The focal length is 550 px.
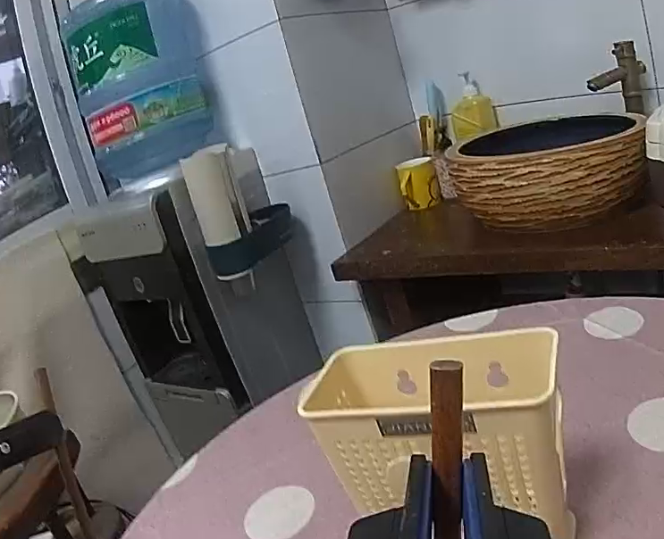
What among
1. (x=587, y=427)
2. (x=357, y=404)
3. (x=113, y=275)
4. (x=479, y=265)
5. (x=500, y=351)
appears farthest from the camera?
(x=113, y=275)

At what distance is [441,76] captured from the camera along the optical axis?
1244 mm

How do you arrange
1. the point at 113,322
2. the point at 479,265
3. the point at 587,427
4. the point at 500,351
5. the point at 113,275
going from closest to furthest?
the point at 500,351, the point at 587,427, the point at 479,265, the point at 113,275, the point at 113,322

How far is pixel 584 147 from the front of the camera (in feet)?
2.460

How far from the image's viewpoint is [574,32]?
1022mm

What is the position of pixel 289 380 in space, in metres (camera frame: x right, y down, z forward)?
(-0.098, 0.242, 1.197)

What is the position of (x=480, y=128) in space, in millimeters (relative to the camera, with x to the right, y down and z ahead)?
(320, -322, 1171)

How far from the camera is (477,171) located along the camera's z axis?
2.799ft

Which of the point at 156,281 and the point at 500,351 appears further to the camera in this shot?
the point at 156,281

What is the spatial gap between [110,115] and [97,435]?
679 millimetres

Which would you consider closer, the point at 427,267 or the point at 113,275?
the point at 427,267

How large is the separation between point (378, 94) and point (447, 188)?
0.270m

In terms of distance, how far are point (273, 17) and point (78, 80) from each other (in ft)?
1.325

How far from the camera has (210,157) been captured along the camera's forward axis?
91.9cm

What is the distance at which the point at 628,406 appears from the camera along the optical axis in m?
0.414

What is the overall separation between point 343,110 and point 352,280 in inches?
14.16

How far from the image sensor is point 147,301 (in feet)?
3.690

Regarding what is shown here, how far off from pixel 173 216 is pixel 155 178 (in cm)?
11.2

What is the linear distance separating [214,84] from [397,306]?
60.6 cm

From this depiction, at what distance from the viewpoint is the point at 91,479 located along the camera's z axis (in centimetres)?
109.5

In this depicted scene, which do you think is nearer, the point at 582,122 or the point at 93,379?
the point at 582,122

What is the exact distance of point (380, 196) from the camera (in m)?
1.197

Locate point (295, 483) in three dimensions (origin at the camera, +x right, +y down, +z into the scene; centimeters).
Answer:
(-3.9, 19.5, 48.1)
